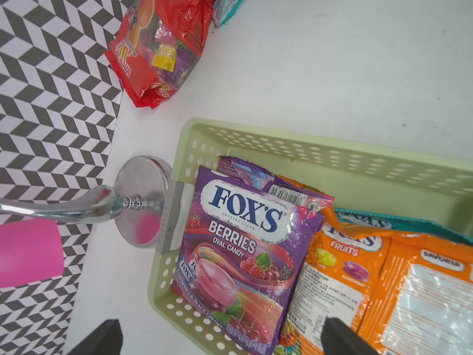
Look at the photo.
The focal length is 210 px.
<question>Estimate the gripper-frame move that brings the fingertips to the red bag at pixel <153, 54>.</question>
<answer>7.5 centimetres left; 12.4 centimetres up; 26.7 centimetres forward</answer>
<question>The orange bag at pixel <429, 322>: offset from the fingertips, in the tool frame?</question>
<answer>14.5 centimetres right; 4.2 centimetres down; 3.1 centimetres forward</answer>
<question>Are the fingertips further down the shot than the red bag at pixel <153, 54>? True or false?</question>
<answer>true</answer>
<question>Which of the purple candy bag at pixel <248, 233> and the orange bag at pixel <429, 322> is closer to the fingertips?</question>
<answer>the purple candy bag</answer>
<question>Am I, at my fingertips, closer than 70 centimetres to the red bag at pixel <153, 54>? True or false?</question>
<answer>true</answer>
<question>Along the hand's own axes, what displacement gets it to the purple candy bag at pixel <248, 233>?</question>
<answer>3.4 centimetres right; 2.3 centimetres down; 10.0 centimetres forward</answer>
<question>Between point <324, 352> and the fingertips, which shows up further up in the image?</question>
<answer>the fingertips</answer>
